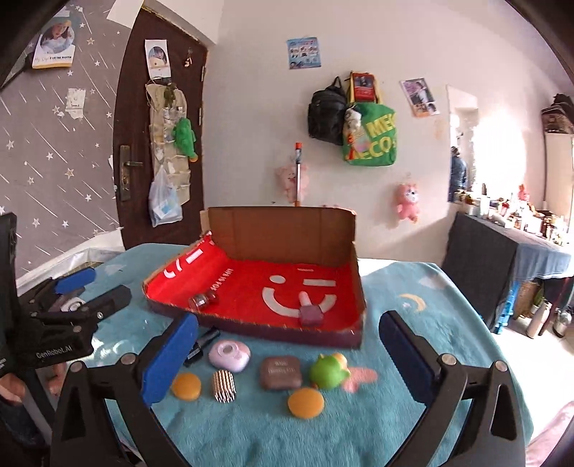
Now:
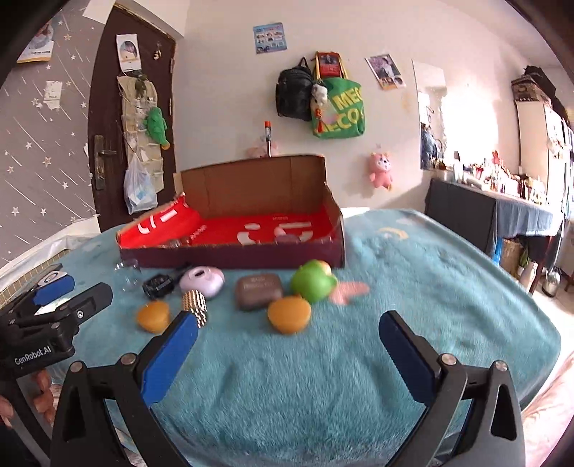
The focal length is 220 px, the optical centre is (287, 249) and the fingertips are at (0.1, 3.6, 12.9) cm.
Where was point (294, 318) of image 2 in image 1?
[309, 410]
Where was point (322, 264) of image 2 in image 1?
[339, 358]
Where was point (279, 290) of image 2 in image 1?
[299, 378]
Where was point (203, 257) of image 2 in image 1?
[230, 327]
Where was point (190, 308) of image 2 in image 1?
[221, 390]
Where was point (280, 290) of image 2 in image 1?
[300, 378]
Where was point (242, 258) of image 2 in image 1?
[267, 334]
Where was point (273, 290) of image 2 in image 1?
[293, 377]
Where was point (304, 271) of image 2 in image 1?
[323, 365]
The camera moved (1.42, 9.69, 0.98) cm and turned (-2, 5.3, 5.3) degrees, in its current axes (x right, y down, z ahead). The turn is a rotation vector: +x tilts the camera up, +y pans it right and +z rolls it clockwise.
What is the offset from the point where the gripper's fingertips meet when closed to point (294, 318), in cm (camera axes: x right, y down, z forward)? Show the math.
In image 1: (309, 410)
Lens distortion: too large to triangulate
Depth ≈ 17.5 cm
Right of the camera ≈ 0.6 cm
Down from the camera ≈ 5.7 cm
Offset = (right, down, depth) − fingertips = (0.6, 5.7, 17.5) − (0.1, 3.6, 12.9) = (0.5, 2.1, 4.6) cm
Between the fingers? no
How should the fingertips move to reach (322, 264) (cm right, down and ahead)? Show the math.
In image 1: (339, 358)
Lens distortion: too large to triangulate
Depth ≈ 22.3 cm
Right of the camera = (x − centre x) × depth ÷ focal length = (322 − 287) × 22.3 ÷ 220 = 3.5 cm
Down from the camera = (y − centre y) × depth ÷ focal length = (264 − 249) × 22.3 ÷ 220 = 1.5 cm
Offset = (right, down, depth) − fingertips = (3.5, 1.5, 22.3) − (0.1, 3.6, 12.9) = (3.4, -2.1, 9.4) cm
Between the fingers? no
